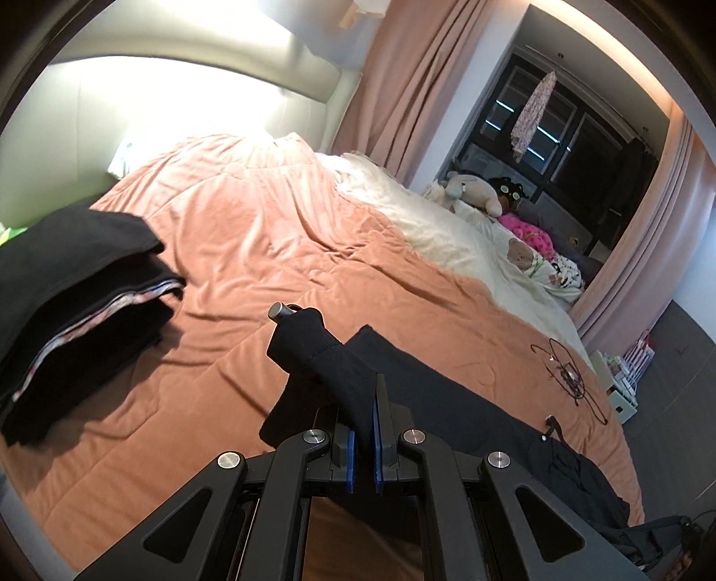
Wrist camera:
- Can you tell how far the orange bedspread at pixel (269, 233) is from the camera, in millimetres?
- The orange bedspread at pixel (269, 233) lies at roughly 519 mm from the camera.
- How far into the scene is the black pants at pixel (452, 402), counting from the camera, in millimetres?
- From the viewpoint of this photo, the black pants at pixel (452, 402) is 408 mm away.
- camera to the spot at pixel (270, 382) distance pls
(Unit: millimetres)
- From the lens, the spot at pixel (270, 382) is about 319 mm away.
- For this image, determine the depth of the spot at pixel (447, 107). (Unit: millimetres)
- The camera sees the spot at pixel (447, 107) at a depth of 1074 mm.
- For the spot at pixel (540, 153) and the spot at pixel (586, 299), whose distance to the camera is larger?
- Comparing the spot at pixel (586, 299) and the spot at pixel (540, 153), the more distant object is the spot at pixel (540, 153).
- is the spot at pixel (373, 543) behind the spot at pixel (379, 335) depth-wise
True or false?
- false
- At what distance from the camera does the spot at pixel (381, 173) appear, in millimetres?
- The spot at pixel (381, 173) appears at a camera distance of 1093 mm.
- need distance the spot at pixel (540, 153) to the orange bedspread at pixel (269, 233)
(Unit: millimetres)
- distance from the spot at pixel (540, 153) to the orange bedspread at pixel (269, 233) is roughly 2179 mm
